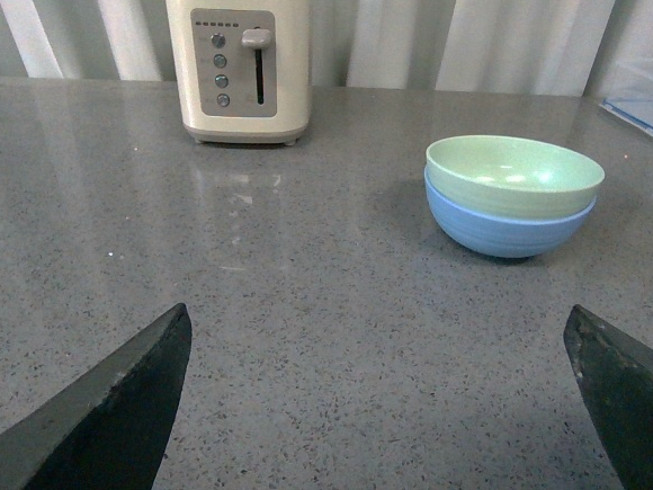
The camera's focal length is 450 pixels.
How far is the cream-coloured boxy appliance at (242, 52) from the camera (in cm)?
48.3
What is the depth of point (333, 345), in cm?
28.6
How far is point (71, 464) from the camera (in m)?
0.06
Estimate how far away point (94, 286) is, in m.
0.32
